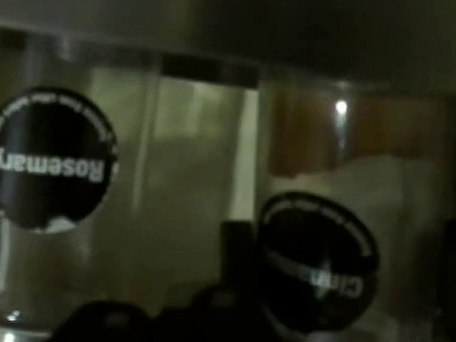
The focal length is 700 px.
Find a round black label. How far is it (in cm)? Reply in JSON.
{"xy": [351, 244], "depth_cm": 14.4}
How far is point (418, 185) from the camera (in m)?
0.144
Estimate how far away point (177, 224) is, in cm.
19.8
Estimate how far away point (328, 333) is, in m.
0.149
